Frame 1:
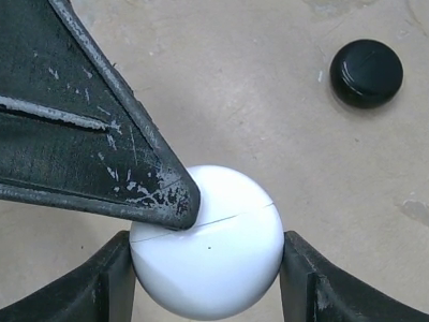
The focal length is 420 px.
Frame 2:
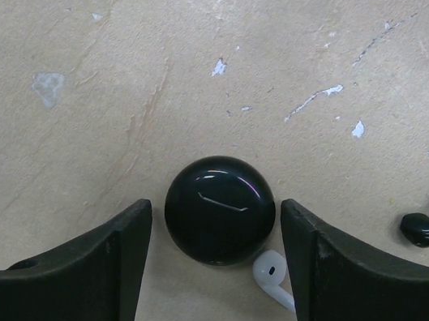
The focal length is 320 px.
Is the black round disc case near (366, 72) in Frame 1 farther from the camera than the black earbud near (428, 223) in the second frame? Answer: Yep
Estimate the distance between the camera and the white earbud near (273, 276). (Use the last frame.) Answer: Around 0.145 m
